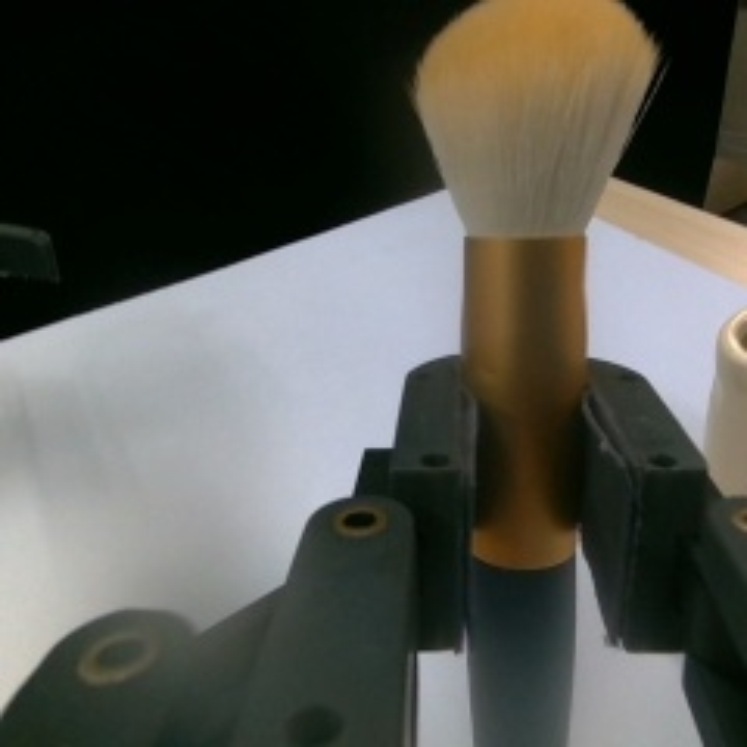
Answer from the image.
estimated depth of the gold ferrule @ [521, 315]	8 cm
the gold ferrule @ [521, 315] longest dimension	4 cm
